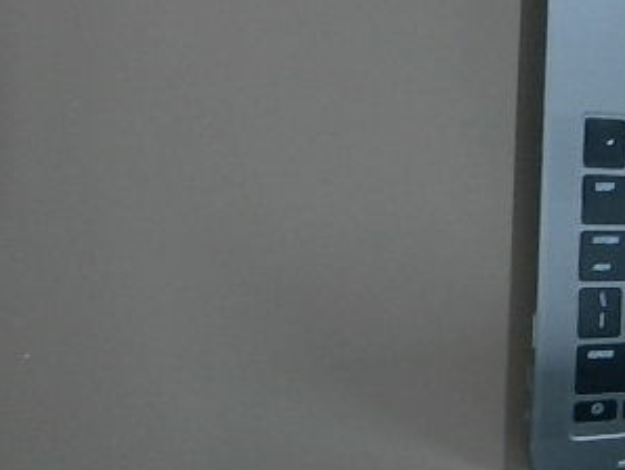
Along the viewing direction, how far away is the point at <529, 114>? Round it.
=> 0.31 metres
Give an estimate of the distance between the point at <93, 206> and the point at <282, 219>. Round it.
=> 0.05 metres
Range to the point at <93, 206>? Round it.
=> 0.27 metres
how far away is the point at <158, 78> from the camera in this shot
Round it.
=> 0.27 metres
How far away from the viewer does the point at <502, 43> sit? Round it.
=> 0.31 metres
Guess how far the point at <210, 433> is from the lens. Round it.
=> 0.29 metres
